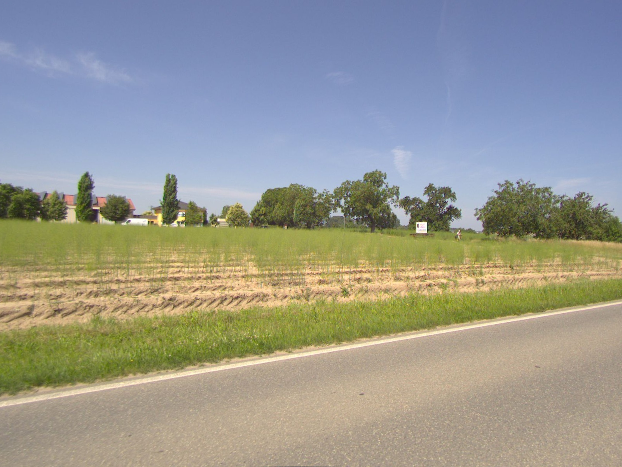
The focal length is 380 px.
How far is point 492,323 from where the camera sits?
6.79 m

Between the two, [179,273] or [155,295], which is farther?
[179,273]

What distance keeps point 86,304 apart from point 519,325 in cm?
811

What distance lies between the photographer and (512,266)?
61.3 feet

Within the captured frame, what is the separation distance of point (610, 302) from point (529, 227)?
47.1 metres

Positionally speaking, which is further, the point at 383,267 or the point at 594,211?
the point at 594,211

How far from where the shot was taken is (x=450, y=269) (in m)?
16.3

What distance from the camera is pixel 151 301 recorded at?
26.6 ft

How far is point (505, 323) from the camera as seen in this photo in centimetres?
679

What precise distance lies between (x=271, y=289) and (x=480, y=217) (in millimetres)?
49940

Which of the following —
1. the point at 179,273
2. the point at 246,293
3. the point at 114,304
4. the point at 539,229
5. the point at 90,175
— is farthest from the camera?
the point at 90,175

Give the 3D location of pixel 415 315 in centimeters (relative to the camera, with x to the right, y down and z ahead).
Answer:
(190, 143, 702)

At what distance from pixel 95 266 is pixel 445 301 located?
32.0 feet

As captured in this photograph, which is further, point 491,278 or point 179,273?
point 491,278

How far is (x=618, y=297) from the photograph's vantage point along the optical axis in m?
10.2

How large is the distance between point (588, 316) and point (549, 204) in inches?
1992

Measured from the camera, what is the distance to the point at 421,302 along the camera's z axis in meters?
8.19

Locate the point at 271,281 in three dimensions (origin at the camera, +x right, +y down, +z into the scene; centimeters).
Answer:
(-124, 144, 1184)

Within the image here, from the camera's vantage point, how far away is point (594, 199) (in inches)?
2240

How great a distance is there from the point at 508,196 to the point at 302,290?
4963 cm

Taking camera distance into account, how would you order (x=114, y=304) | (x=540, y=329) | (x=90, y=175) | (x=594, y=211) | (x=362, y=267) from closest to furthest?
1. (x=540, y=329)
2. (x=114, y=304)
3. (x=362, y=267)
4. (x=594, y=211)
5. (x=90, y=175)

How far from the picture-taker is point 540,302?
885cm

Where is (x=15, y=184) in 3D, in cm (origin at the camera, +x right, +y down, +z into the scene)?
(-5604, -888, 7120)
